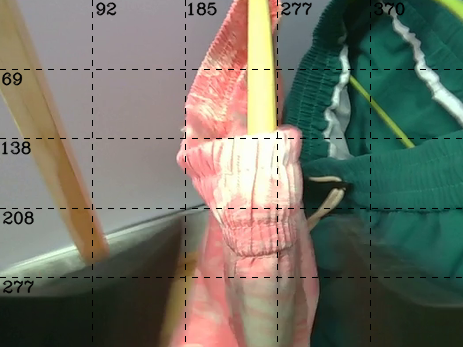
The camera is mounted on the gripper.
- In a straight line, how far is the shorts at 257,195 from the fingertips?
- 0.035 meters away.
